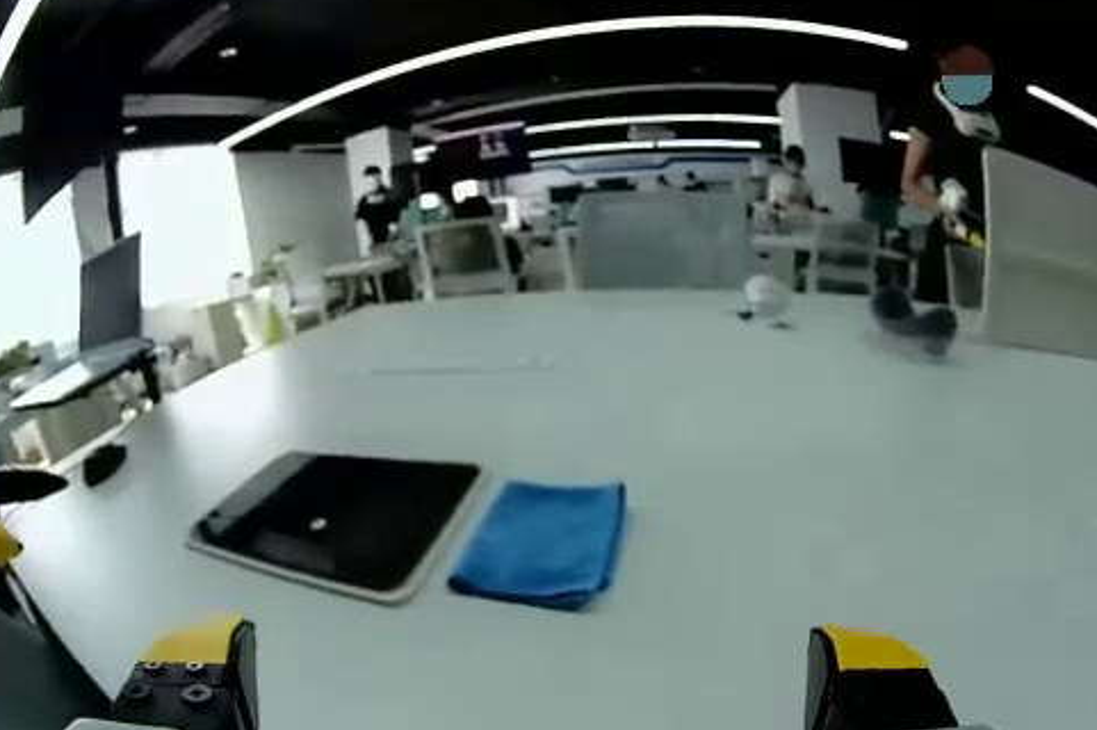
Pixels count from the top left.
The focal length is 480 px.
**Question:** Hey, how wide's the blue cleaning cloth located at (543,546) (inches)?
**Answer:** 4in

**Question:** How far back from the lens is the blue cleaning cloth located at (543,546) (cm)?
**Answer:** 29cm

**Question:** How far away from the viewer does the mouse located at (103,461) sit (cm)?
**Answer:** 47cm

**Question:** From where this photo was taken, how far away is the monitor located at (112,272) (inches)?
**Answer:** 29in

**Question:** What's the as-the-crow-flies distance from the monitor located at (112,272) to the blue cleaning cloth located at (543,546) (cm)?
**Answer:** 107cm

